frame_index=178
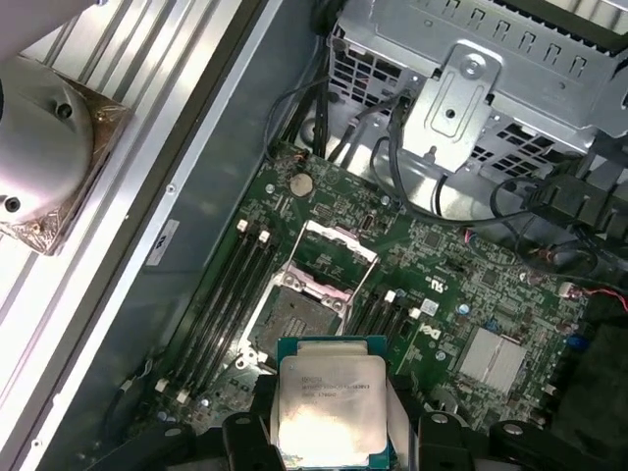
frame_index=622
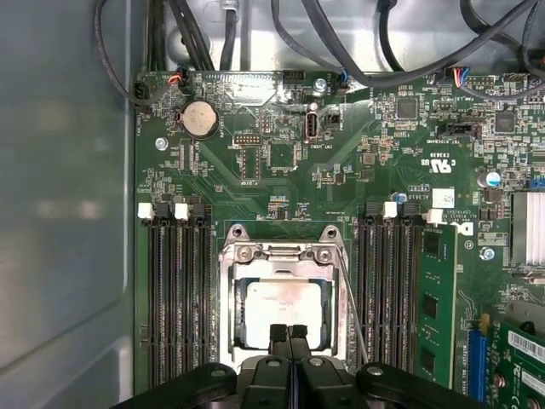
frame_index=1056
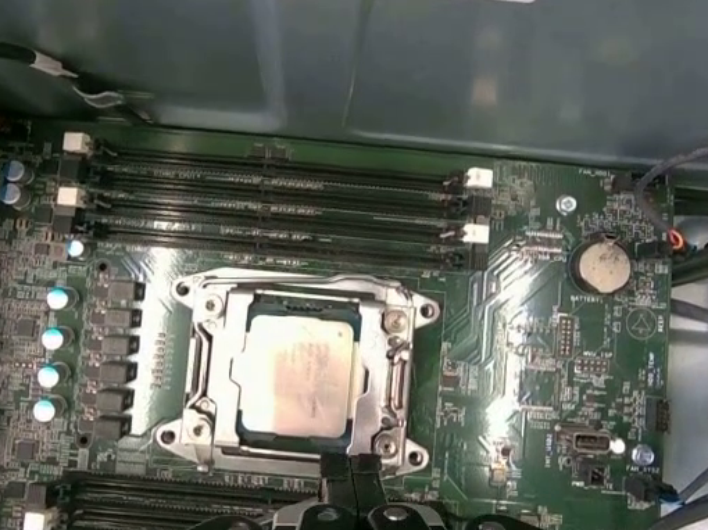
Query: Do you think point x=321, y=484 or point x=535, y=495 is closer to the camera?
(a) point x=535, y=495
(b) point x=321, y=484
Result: (b)
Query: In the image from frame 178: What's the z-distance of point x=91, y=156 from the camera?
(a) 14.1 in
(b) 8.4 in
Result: (a)
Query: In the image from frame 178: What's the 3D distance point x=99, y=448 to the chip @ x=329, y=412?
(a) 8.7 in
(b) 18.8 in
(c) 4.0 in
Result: (a)
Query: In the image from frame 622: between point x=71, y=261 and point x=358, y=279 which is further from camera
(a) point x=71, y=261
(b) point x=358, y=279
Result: (b)
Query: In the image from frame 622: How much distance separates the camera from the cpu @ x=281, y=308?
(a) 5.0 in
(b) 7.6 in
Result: (b)
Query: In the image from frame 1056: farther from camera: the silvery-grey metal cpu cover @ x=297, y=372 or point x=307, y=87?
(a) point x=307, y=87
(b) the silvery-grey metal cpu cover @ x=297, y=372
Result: (b)
